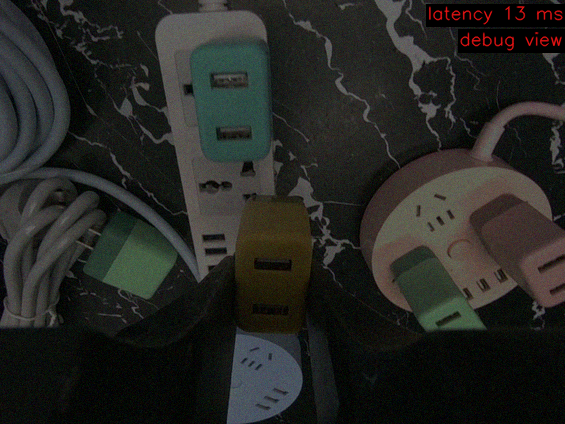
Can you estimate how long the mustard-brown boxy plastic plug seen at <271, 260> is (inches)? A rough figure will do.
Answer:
~2 inches.
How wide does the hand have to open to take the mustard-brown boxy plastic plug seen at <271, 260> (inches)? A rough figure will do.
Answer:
~1 inch.
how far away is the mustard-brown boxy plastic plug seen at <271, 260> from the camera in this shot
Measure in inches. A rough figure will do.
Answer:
~5 inches.
